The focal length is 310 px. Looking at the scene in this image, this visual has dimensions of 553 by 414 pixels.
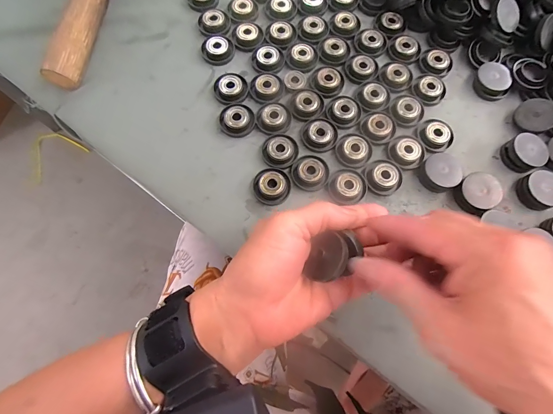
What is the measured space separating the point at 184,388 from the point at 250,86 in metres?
0.251

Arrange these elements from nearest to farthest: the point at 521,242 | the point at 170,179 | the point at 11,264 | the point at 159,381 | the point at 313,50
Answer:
the point at 521,242 → the point at 159,381 → the point at 170,179 → the point at 313,50 → the point at 11,264

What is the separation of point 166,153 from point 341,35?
214 millimetres

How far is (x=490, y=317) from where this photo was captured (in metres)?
0.129

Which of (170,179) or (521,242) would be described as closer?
(521,242)

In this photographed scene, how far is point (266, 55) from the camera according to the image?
30.2 centimetres

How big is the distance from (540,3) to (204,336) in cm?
42.8

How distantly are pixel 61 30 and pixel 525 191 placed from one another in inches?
17.08

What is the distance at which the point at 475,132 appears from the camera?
0.955 feet

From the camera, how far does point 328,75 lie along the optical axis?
0.296 m

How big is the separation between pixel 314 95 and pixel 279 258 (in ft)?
0.588

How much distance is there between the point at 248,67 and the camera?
308 millimetres

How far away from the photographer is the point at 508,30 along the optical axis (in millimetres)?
299

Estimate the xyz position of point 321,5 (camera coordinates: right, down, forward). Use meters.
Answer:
(0.047, -0.215, 0.329)

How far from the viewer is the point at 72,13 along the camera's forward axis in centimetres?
28.4

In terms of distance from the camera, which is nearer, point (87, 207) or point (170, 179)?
point (170, 179)

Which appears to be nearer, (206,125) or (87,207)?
(206,125)

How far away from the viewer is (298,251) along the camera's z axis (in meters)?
0.182

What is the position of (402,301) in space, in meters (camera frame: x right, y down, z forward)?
(0.064, 0.048, 0.157)

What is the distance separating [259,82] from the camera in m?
0.289

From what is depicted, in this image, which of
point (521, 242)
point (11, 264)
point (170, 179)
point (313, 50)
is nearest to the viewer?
point (521, 242)

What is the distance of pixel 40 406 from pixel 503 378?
230 millimetres

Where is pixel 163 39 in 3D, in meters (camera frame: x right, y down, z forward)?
(-0.116, -0.172, 0.317)
